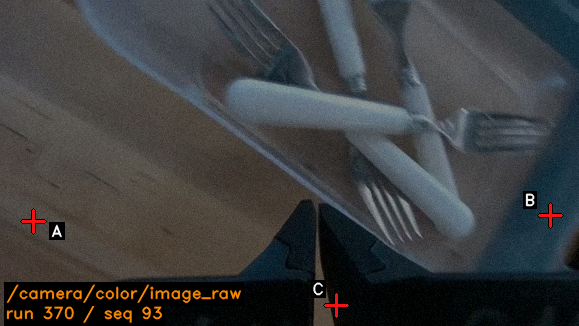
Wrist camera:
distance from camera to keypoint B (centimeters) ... 17.3
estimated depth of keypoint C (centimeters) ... 7.7
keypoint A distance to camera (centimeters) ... 13.9
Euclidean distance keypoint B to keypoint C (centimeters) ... 17.0
